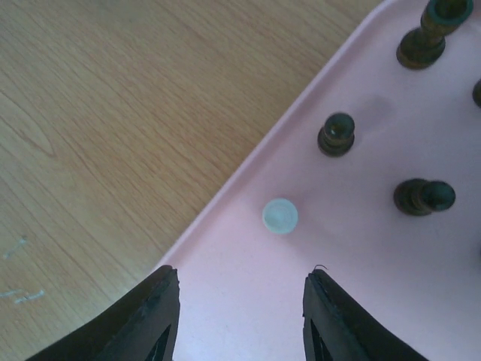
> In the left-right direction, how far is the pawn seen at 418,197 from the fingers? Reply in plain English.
The left/right displacement of the pawn seen at 418,197 relative to the tool tip is 0.061 m to the right.
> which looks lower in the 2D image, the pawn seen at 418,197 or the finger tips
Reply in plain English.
The finger tips are lower in the 2D image.
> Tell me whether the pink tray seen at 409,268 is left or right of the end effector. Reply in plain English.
To line up with the pink tray seen at 409,268, the gripper must shift right.
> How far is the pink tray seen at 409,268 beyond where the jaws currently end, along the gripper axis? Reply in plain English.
Along the gripper's pointing direction, the pink tray seen at 409,268 lies ahead of the fingertips by 0.023 m.
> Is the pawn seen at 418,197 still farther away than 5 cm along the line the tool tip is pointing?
nope
